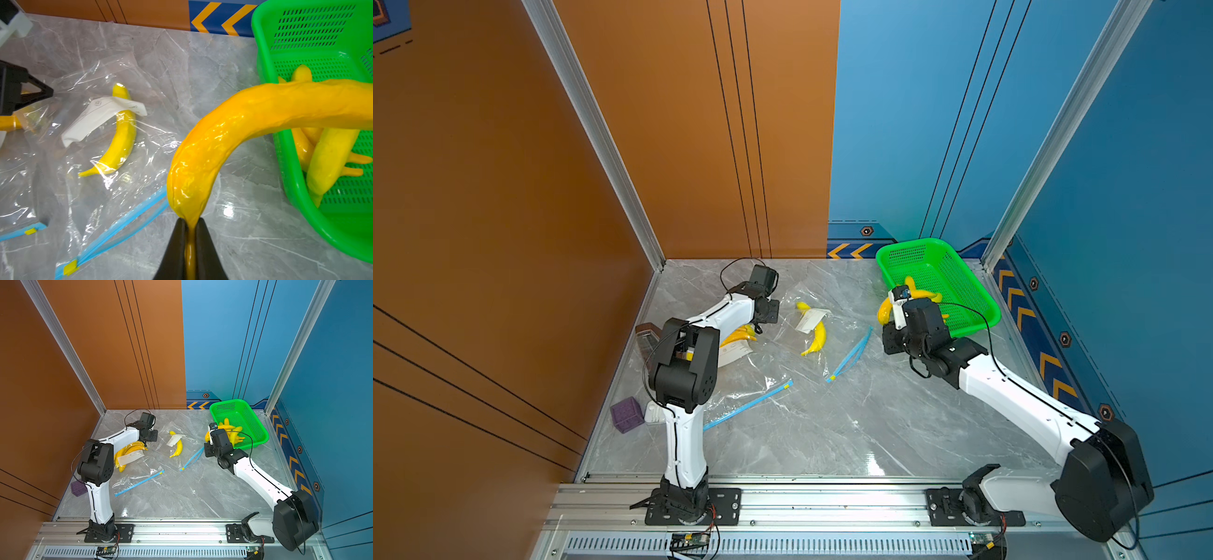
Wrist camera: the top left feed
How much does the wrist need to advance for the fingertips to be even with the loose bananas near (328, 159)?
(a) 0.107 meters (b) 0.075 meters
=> a
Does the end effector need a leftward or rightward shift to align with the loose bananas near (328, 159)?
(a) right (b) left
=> a
